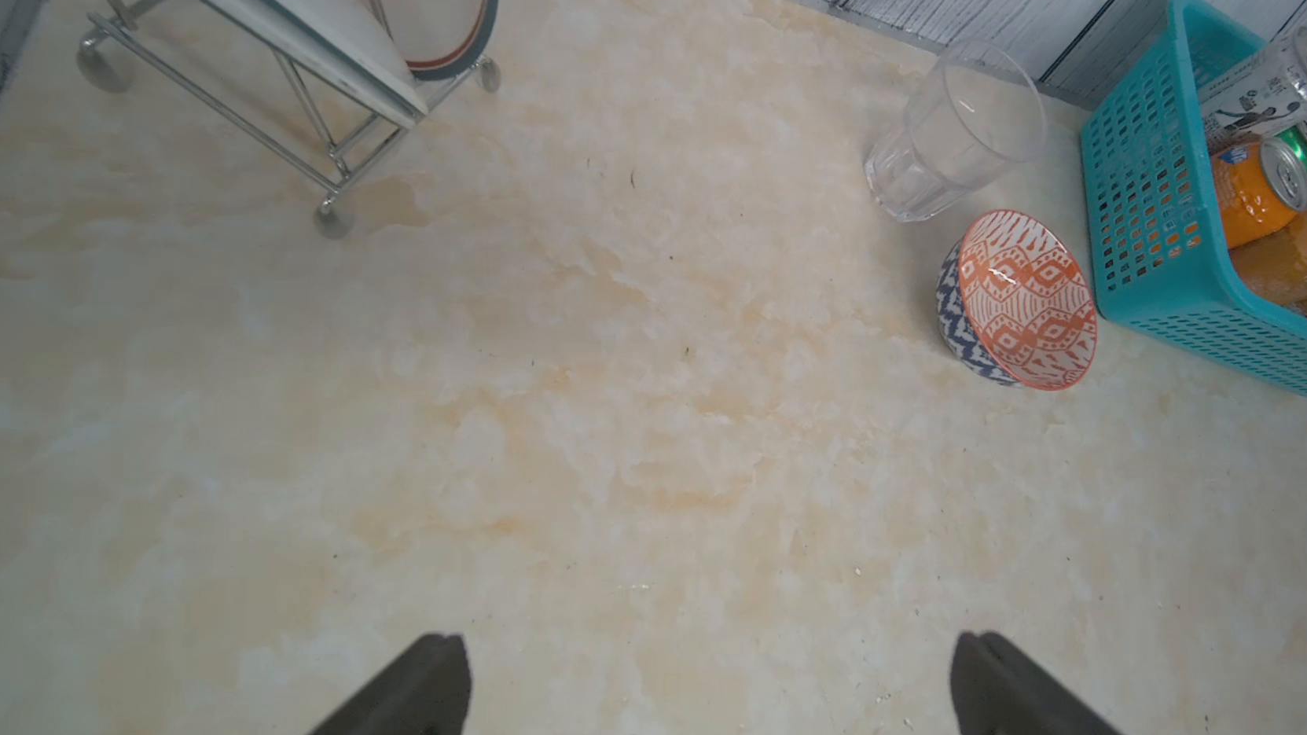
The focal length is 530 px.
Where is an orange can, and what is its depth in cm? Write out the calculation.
Pixel: (1261, 174)
Edge pixels: (1250, 140), (1273, 232)
Size in pixels = sqrt((1273 - 1250)^2 + (232 - 140)^2) = 95 px
Real size: about 6.6 cm
Distance from the camera = focal length * real size / size in pixels = 530 * 6.6 / 95 = 36.8 cm
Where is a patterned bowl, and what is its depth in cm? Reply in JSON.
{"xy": [1015, 292], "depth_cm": 37.2}
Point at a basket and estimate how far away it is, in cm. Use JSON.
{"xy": [1166, 283], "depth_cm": 37.9}
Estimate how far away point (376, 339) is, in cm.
25.5
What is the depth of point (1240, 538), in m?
0.424
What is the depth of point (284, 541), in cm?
22.4
